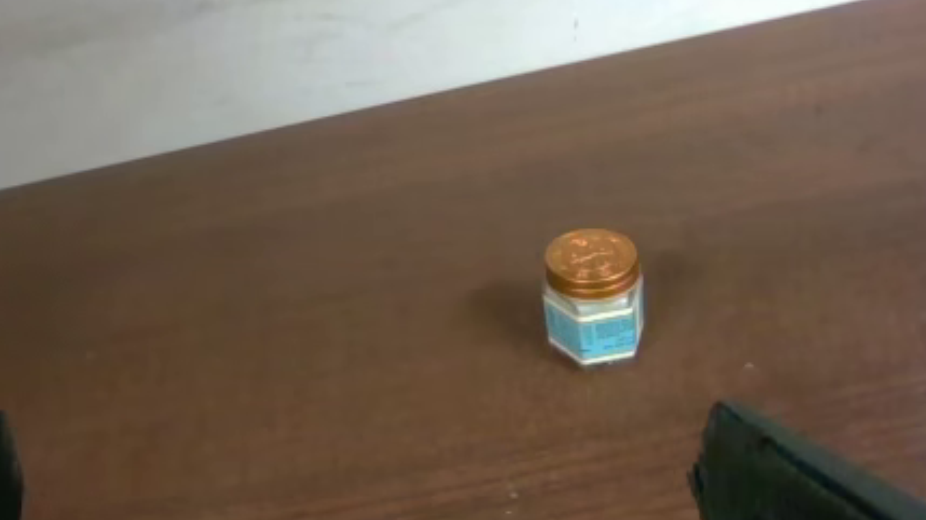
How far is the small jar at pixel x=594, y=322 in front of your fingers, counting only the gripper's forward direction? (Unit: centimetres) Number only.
17.7
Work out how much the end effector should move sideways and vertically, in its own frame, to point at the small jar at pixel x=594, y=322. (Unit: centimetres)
10.0 right, 11.0 down
